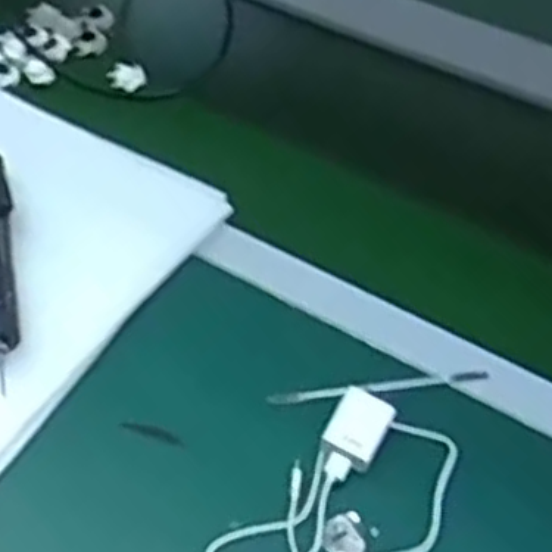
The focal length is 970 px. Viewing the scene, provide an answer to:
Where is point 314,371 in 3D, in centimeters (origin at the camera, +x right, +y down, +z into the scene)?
(3.0, 7.6, 78.0)

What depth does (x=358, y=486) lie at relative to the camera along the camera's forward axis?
2.267 ft

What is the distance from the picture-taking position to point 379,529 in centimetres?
66.4

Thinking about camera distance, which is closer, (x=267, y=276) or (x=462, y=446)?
(x=462, y=446)

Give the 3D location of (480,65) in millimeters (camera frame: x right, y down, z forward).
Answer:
(207, -214, 987)

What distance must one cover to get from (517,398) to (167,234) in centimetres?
30.5

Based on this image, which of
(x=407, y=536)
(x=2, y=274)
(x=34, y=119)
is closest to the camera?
(x=407, y=536)

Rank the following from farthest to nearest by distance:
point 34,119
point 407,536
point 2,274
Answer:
point 34,119, point 2,274, point 407,536

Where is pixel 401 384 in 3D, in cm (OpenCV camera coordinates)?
(9.1, 7.9, 71.9)

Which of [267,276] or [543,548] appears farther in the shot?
[267,276]

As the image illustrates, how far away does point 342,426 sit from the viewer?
70.1cm

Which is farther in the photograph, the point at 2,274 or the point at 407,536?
the point at 2,274

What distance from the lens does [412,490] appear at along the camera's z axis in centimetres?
68.1

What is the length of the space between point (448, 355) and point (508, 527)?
0.457 ft

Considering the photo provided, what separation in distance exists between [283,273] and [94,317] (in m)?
0.159

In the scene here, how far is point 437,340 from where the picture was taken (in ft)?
2.499

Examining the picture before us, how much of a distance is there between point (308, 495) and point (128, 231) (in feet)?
0.894

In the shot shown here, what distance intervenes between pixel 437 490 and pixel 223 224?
284 mm

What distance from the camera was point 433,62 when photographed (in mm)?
1012

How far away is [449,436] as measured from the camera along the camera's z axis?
70.1cm

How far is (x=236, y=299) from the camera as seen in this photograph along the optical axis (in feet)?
2.640

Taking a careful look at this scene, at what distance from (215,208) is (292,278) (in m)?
0.089

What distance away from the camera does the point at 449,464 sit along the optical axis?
691 millimetres
